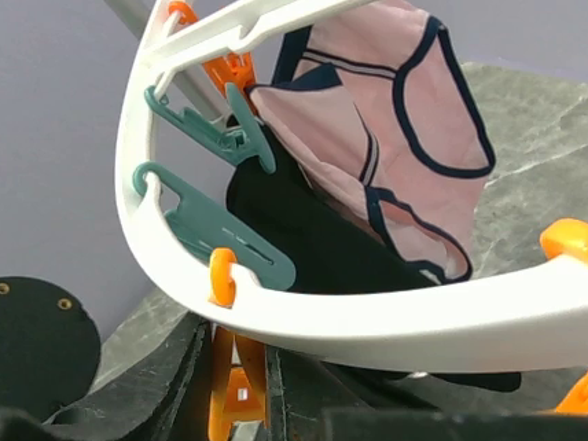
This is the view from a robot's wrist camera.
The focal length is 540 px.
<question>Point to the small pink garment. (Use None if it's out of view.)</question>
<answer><386, 116></answer>
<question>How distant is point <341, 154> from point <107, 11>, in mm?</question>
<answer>530 millimeters.</answer>
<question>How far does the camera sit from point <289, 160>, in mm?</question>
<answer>232 millimeters.</answer>
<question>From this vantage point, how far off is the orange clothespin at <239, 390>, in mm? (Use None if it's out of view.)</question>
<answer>136 millimeters.</answer>
